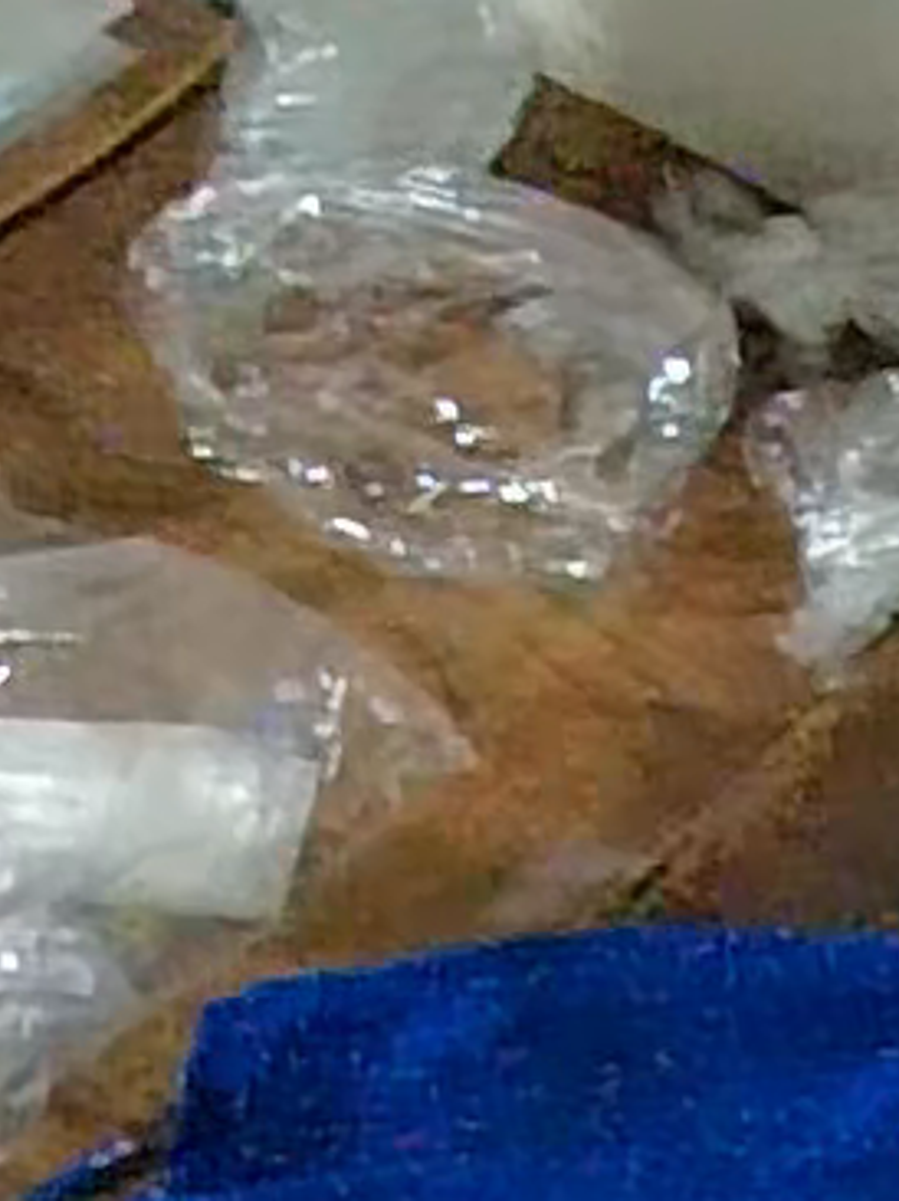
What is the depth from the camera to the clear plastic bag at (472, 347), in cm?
73.3
